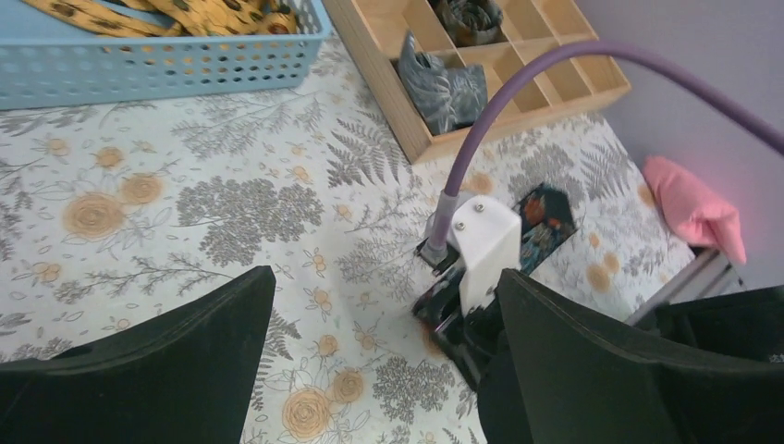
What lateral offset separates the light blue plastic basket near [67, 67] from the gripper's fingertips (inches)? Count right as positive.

-9.8

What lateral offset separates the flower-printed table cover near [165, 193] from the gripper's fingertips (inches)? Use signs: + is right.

-7.9

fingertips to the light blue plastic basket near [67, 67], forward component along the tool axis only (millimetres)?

206

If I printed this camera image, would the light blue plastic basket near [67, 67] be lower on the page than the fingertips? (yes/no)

no

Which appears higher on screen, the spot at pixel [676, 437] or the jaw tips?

the jaw tips

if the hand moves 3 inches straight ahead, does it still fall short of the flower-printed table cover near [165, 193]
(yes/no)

yes

